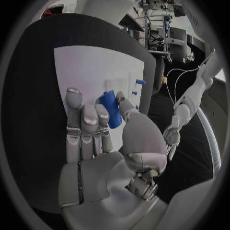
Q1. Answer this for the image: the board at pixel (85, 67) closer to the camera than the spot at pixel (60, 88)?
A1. No

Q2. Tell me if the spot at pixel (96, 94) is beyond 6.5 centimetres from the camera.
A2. Yes

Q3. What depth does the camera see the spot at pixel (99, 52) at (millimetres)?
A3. Roughly 119 millimetres

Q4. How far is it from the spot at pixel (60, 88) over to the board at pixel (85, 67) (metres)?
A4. Roughly 0.060 metres

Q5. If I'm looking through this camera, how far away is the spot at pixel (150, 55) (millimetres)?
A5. Roughly 338 millimetres

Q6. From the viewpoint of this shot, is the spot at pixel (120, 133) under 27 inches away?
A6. Yes

